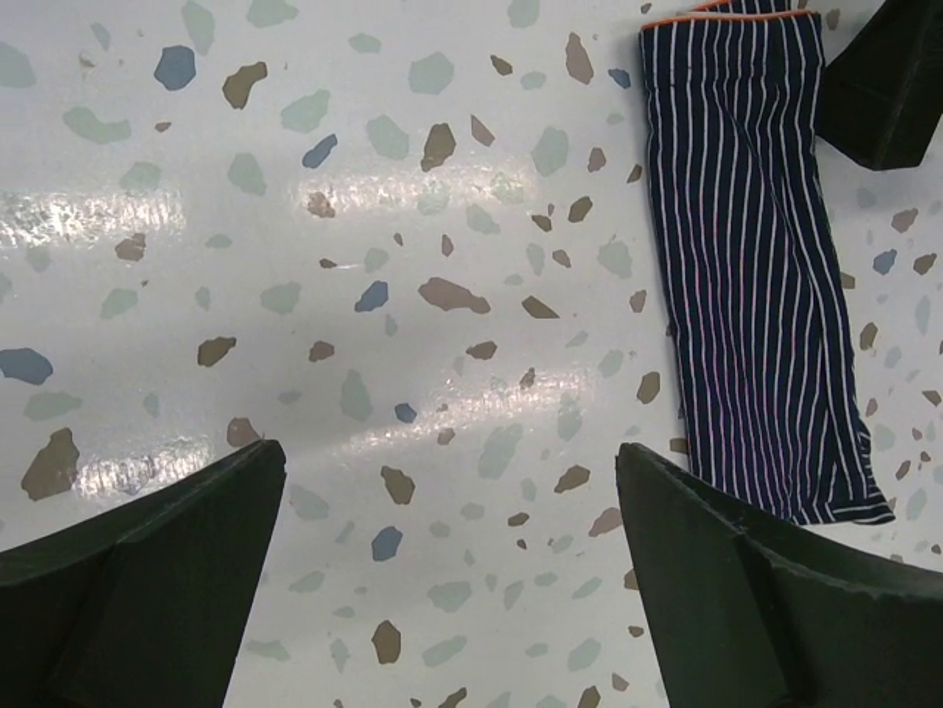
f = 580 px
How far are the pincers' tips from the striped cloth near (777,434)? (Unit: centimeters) 21.7cm.
